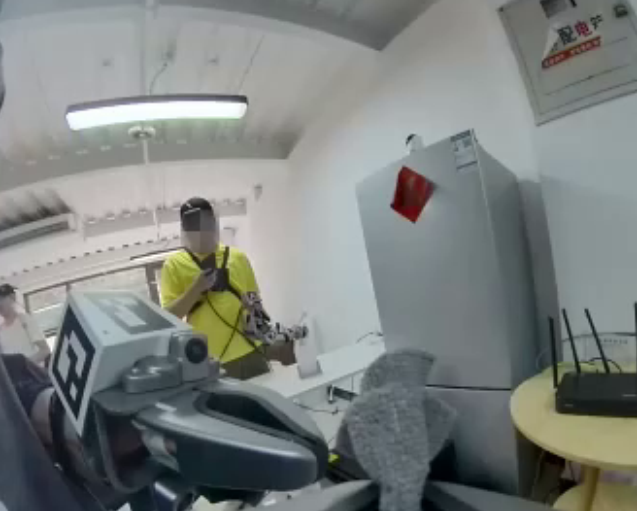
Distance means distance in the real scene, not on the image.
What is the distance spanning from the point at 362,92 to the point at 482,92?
1083 mm

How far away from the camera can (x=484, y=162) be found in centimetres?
81.4

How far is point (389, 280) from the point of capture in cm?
104.8

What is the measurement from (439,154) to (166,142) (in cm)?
288.5

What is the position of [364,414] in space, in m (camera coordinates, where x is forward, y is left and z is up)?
(0.090, -0.014, -0.054)

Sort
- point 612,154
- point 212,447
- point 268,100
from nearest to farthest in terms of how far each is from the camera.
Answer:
point 212,447
point 612,154
point 268,100

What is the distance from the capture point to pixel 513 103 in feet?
3.802

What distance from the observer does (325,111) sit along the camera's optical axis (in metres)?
2.707

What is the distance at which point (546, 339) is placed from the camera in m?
0.975

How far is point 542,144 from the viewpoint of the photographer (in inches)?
33.45

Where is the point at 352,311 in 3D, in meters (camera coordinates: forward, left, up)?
(2.393, -0.271, -0.457)

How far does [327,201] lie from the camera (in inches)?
105.89

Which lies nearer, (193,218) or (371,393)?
(371,393)

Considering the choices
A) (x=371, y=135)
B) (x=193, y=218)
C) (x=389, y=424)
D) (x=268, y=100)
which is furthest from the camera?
(x=268, y=100)

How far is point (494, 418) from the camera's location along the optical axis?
711 mm

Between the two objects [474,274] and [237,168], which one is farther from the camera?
[237,168]

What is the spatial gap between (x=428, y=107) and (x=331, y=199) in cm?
118.2

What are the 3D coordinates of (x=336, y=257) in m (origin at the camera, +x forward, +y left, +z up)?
(2.583, -0.155, -0.013)

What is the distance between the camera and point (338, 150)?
98.96 inches

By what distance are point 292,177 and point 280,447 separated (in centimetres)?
338.0

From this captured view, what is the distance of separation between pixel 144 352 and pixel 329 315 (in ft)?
8.660

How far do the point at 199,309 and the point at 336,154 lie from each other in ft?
5.322

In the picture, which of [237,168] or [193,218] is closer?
[193,218]
